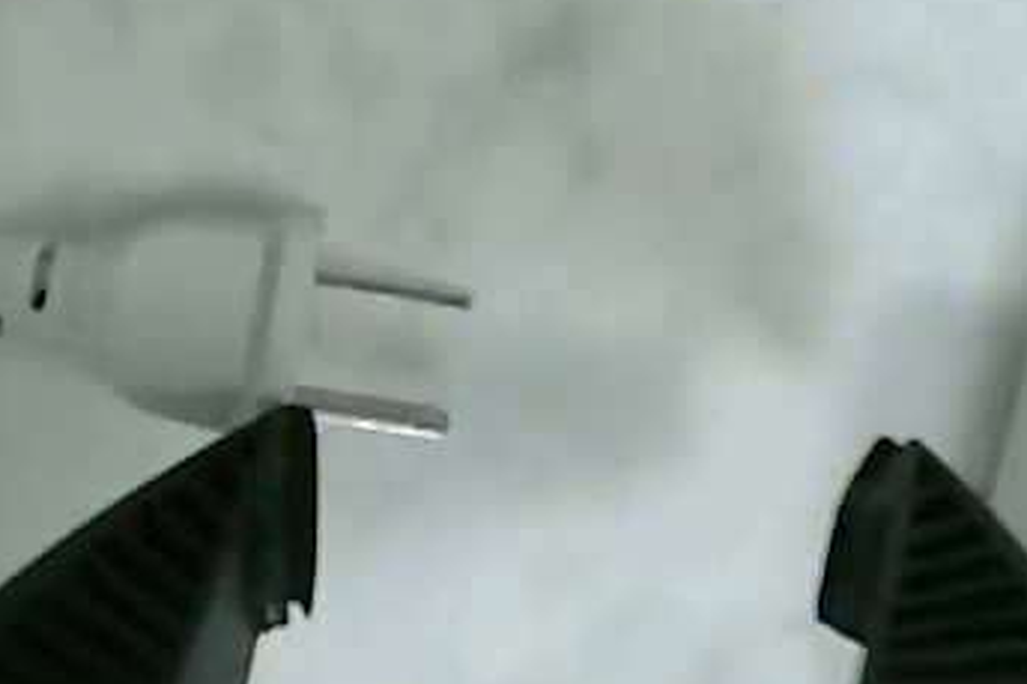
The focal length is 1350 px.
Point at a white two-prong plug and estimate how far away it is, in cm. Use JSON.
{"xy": [186, 312], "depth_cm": 13.5}
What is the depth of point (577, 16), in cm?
13.3
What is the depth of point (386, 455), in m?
0.141
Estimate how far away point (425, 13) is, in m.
0.133
